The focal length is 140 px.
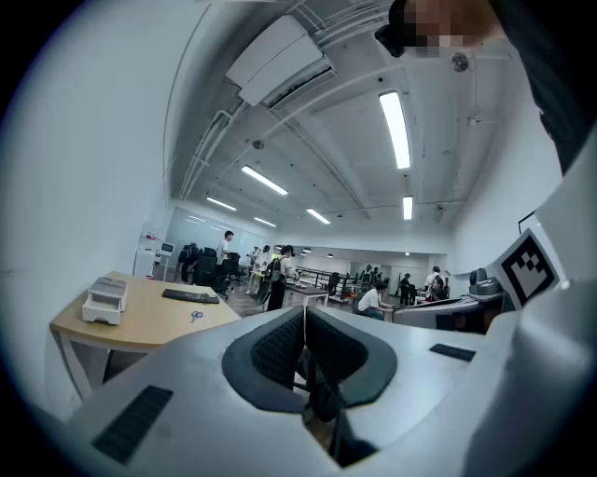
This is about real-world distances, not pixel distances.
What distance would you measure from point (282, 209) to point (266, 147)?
368.0cm

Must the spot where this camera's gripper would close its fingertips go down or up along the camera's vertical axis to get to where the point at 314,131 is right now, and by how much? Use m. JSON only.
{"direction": "up", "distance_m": 1.935}

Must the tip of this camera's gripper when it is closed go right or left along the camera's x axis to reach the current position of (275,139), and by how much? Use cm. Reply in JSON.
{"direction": "left", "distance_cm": 56.2}

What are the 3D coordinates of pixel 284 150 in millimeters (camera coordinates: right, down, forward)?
(-390, -2047, 2961)

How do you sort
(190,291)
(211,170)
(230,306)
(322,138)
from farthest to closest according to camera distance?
(211,170), (230,306), (322,138), (190,291)

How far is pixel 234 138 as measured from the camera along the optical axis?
8.739 feet

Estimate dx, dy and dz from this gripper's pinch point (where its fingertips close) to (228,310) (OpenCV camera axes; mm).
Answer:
(-552, 482, 800)

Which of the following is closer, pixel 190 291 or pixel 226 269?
pixel 190 291

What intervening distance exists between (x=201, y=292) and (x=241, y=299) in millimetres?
2563

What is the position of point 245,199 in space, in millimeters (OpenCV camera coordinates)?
(-2433, -1686, 5804)

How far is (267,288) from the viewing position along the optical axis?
230.1 centimetres

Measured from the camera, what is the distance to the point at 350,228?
535.9cm

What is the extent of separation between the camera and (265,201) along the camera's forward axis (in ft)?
20.212

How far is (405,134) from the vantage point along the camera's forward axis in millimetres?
1237

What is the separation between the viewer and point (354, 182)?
10.909 feet

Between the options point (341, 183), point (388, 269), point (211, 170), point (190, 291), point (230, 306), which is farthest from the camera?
point (388, 269)

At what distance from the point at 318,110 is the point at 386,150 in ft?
4.713

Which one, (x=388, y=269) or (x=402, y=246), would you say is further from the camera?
(x=388, y=269)

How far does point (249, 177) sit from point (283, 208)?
2.313m

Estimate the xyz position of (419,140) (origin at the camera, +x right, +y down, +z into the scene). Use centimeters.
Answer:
(194.6, -163.5, 165.2)

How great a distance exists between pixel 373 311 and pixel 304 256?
13.071 feet

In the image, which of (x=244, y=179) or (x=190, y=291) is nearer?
(x=190, y=291)

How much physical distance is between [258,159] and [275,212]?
3.341 meters

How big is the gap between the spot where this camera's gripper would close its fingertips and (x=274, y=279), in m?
2.333

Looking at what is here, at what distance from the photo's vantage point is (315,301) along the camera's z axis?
4649 mm

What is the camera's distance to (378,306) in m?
2.530

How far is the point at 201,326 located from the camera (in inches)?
23.56
